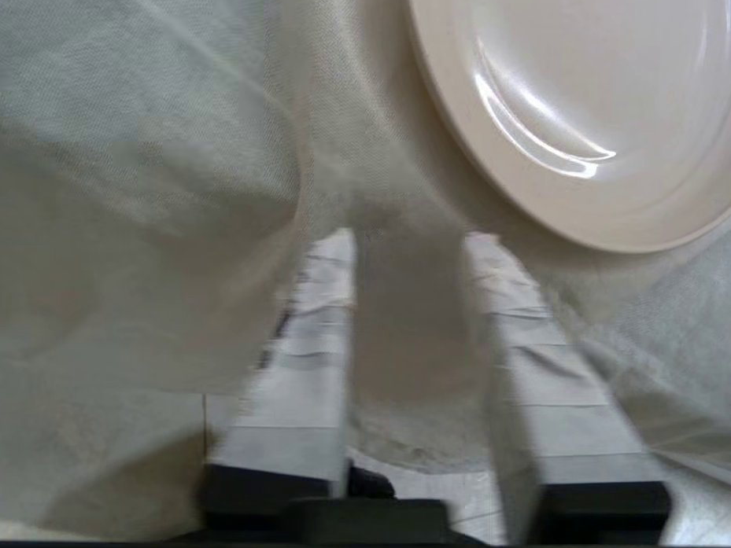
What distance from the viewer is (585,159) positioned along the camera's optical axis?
0.21 m

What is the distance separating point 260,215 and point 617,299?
6.29 inches

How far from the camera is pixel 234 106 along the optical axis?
0.18m

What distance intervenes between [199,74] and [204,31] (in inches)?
0.53

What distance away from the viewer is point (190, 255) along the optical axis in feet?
0.70

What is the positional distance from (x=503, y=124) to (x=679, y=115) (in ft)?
0.31

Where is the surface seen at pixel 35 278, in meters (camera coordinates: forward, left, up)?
(0.229, 0.149, -0.002)

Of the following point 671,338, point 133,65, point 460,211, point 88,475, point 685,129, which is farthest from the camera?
point 88,475

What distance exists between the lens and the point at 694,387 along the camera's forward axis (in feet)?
0.92

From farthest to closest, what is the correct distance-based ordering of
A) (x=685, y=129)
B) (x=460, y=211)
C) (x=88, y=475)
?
(x=88, y=475), (x=685, y=129), (x=460, y=211)

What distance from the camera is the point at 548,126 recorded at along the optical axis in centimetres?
19.9

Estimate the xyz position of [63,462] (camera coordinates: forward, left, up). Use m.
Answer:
(0.570, 0.340, -0.213)

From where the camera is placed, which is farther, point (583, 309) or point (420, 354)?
point (420, 354)

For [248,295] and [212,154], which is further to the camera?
[248,295]

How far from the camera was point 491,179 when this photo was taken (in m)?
0.18

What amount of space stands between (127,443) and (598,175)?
1.932 ft

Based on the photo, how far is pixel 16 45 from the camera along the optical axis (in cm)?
14.8

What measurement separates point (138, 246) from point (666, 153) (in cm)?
22.6

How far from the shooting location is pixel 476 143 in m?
0.19

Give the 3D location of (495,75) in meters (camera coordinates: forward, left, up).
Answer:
(0.188, -0.047, 0.072)

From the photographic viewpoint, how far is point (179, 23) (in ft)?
0.54

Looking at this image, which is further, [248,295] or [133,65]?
[248,295]

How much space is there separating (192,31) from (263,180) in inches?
2.08
